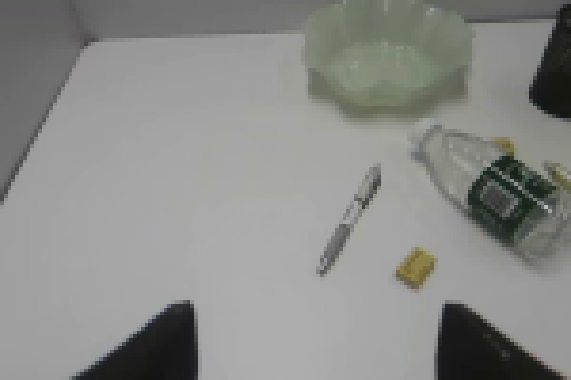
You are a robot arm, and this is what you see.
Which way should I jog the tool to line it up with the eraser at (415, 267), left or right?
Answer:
right
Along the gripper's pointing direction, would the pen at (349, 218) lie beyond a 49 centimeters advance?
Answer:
no
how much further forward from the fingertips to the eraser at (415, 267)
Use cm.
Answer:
25.6 centimeters
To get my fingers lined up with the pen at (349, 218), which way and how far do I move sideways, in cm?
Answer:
3.8 centimeters to the right
